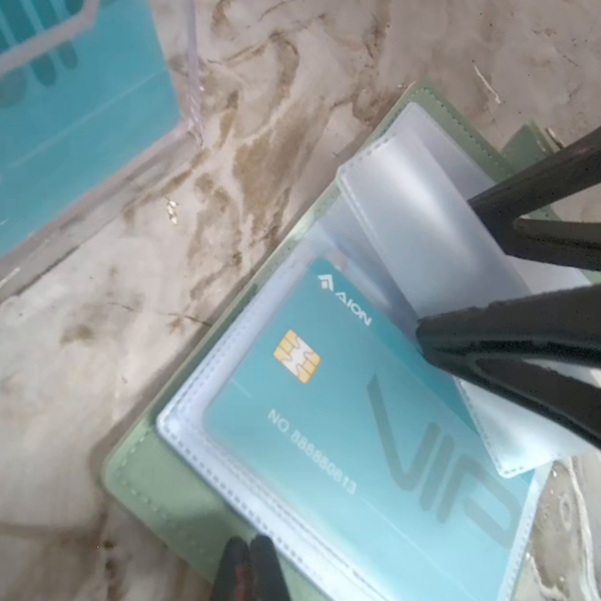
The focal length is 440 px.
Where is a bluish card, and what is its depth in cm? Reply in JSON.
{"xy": [344, 419], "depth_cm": 10.9}
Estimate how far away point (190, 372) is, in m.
0.107
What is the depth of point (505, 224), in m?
0.129
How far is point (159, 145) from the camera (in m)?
0.110
